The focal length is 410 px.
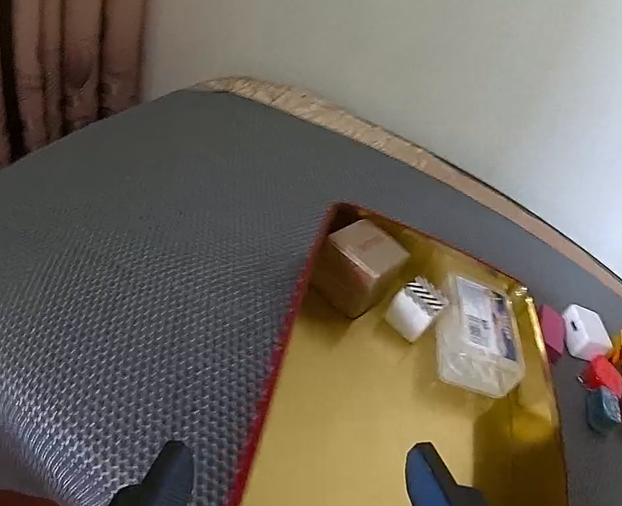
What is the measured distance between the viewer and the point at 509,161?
1.857 ft

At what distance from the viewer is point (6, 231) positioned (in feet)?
0.84

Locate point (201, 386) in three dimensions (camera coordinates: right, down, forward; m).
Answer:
(-0.061, 0.073, 0.210)

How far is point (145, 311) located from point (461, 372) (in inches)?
8.41

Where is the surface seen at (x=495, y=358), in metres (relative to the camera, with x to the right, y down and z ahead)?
(0.127, 0.067, 0.250)

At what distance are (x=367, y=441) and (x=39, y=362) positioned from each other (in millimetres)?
200

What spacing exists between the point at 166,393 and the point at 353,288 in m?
0.14

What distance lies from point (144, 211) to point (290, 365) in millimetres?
177

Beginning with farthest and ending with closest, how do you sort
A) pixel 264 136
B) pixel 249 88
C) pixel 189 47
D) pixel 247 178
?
pixel 189 47 → pixel 249 88 → pixel 264 136 → pixel 247 178

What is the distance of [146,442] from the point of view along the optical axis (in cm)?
17.6

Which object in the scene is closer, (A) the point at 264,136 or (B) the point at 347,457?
(B) the point at 347,457

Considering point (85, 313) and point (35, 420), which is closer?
point (35, 420)

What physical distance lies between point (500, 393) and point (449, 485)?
214mm

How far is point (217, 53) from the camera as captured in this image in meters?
0.68

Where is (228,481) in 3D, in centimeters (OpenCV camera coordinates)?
(-4.1, 11.1, 17.3)

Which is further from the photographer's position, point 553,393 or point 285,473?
point 553,393

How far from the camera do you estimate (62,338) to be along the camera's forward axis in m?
0.21

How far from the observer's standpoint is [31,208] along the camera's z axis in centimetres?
28.2

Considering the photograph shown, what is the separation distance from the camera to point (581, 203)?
0.54 m

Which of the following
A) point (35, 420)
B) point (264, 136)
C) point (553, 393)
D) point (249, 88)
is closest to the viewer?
point (35, 420)

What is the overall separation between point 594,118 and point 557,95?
6.5 cm

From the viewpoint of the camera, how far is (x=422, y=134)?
0.61 meters

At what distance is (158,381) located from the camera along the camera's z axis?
0.20 metres
